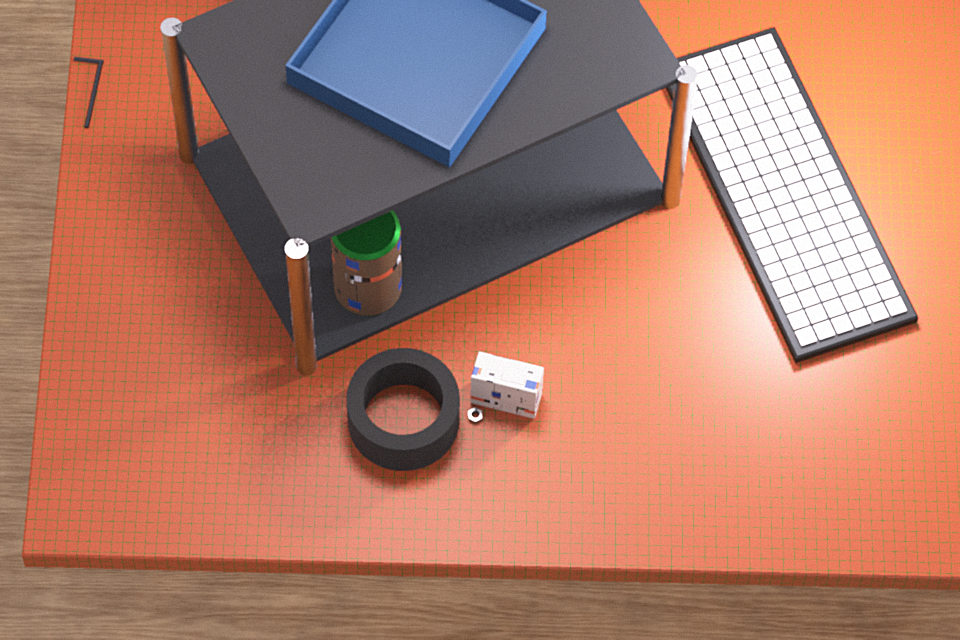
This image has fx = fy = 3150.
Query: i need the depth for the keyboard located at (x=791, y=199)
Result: 313cm
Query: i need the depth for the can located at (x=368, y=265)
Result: 297cm
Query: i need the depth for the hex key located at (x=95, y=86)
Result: 319cm
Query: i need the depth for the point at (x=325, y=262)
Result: 310cm
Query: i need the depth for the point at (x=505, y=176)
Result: 314cm
